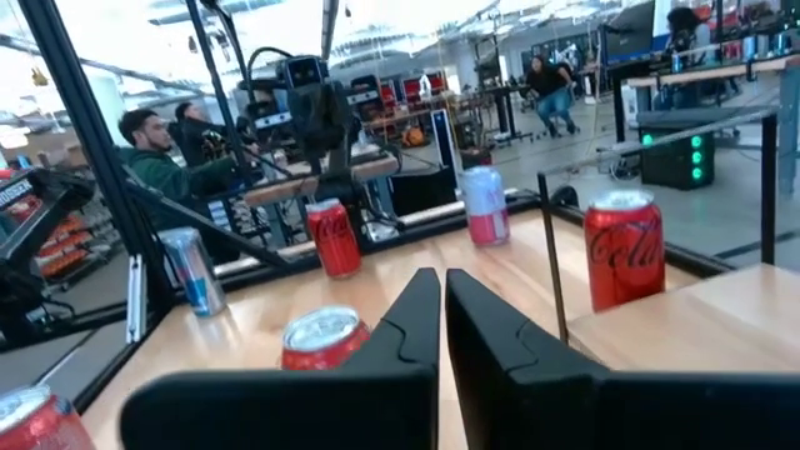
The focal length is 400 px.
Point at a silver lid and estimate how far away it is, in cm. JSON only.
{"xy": [326, 325], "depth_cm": 26.5}
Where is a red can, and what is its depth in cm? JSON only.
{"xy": [623, 229], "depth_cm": 34.9}
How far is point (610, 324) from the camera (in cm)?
32.0
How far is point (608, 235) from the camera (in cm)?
35.7
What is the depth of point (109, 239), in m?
4.262
